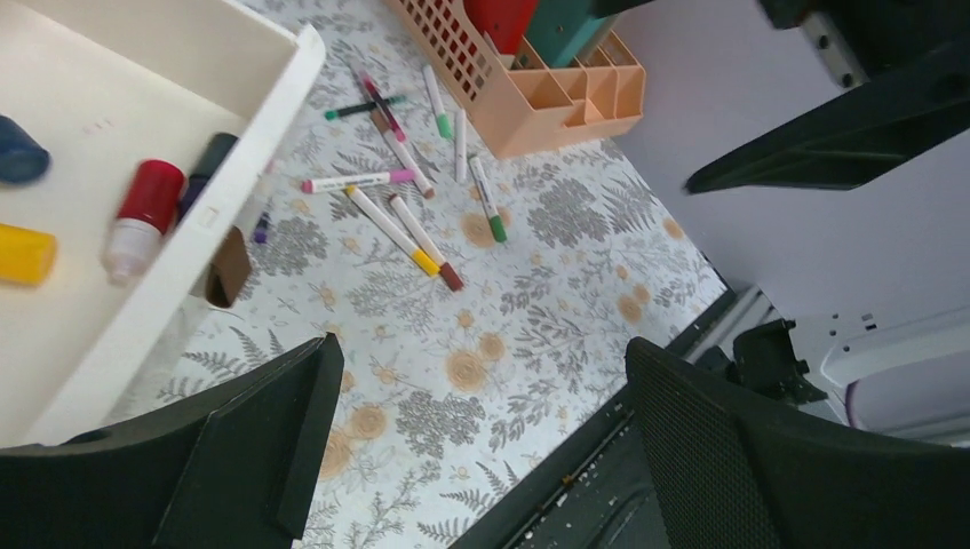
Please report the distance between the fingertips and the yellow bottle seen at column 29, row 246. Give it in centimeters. Roughly 18.4 centimetres
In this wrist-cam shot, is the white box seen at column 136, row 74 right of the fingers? No
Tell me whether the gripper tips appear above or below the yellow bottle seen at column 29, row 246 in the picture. Below
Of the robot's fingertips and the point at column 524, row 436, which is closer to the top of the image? The robot's fingertips
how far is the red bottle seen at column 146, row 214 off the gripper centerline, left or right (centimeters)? Left 14.8 centimetres
